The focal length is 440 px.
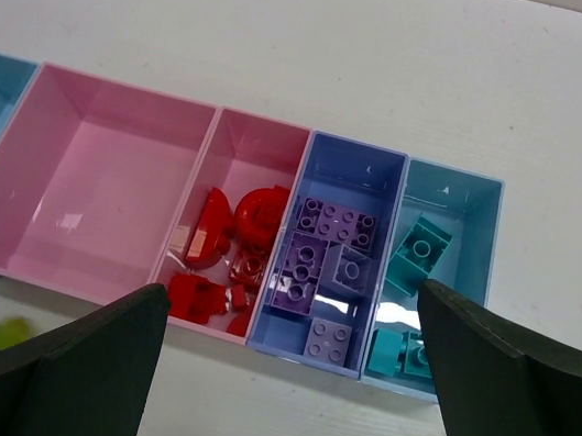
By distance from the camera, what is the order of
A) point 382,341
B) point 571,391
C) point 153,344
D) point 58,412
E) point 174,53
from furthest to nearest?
1. point 174,53
2. point 382,341
3. point 153,344
4. point 58,412
5. point 571,391

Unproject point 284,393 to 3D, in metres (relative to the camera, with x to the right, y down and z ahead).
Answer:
(-0.005, 0.137, 0.332)

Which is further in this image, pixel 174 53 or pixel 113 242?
pixel 174 53

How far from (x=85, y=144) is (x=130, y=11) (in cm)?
15.9

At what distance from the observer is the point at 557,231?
0.378 metres

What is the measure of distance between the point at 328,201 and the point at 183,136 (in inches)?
5.55

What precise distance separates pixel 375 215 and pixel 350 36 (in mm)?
200

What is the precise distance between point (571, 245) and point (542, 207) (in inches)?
1.64

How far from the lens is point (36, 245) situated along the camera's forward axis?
1.219ft

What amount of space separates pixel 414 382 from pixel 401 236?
0.117 metres

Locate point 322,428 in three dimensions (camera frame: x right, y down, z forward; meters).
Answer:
(0.024, 0.161, 0.323)

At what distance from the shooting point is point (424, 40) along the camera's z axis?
1.480ft

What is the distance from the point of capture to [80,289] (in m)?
0.358

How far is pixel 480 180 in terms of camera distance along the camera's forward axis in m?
0.322

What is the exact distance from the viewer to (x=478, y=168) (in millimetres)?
400

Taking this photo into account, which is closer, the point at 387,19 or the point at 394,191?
the point at 394,191

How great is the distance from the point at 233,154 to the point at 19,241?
0.639 feet

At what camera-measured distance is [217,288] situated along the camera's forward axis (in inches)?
13.27

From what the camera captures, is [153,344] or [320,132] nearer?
[153,344]

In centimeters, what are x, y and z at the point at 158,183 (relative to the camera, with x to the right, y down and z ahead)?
(-11.7, -3.0, 39.1)

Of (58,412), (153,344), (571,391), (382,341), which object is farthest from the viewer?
(382,341)

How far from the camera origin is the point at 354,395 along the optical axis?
33.1 centimetres

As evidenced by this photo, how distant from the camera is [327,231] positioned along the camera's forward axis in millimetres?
350
